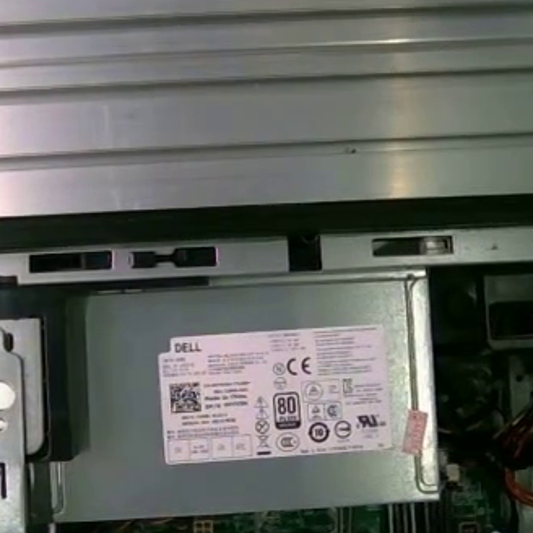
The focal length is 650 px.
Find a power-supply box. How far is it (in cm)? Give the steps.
Location: (246, 395)
Edge pixels: (86, 404), (431, 386)
Apparent size = √((431 - 86)² + (404 - 386)²) = 345 px
Real size ≈ 11.7 cm
Depth = focal length × real size / apparent size = 650 × 11.7 / 345 = 22.0 cm
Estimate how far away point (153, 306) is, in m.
0.22
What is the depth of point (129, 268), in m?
0.21
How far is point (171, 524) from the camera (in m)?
0.35
